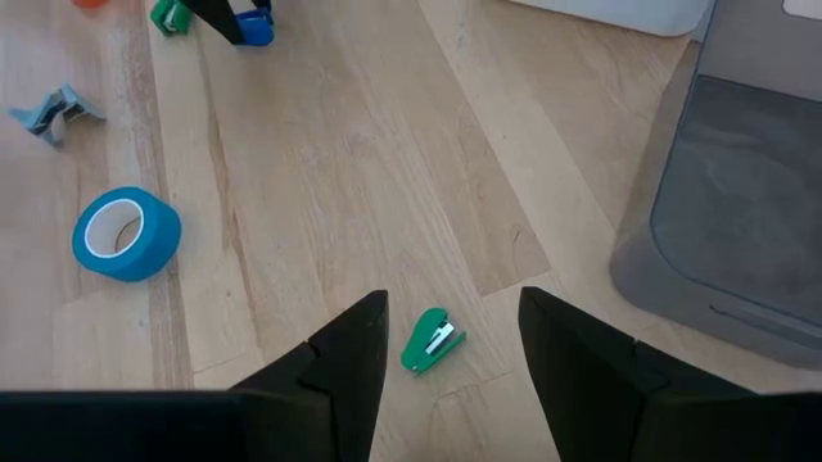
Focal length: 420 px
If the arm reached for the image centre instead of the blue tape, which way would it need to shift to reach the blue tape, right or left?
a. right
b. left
b. left
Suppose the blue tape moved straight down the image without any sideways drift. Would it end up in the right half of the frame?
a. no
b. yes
a. no
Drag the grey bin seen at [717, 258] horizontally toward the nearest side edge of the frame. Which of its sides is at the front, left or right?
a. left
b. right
b. right
